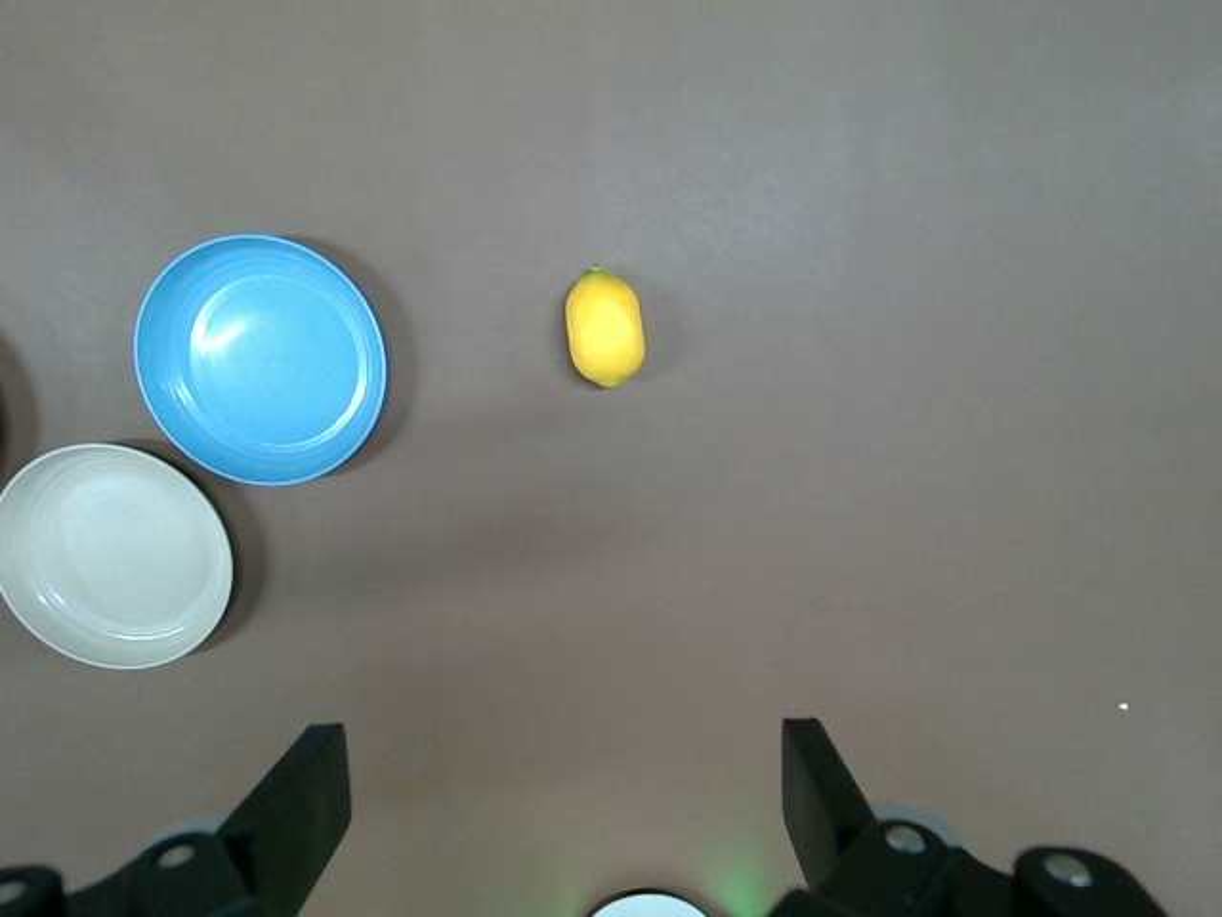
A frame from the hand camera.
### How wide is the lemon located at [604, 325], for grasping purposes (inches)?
2.2 in.

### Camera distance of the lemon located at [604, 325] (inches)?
21.6 in.

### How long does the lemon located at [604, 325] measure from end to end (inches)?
3.7 in.

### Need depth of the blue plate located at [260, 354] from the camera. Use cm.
59.9 cm.

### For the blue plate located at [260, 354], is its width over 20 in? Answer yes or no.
No.

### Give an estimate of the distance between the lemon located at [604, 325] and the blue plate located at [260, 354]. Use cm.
28.6 cm.

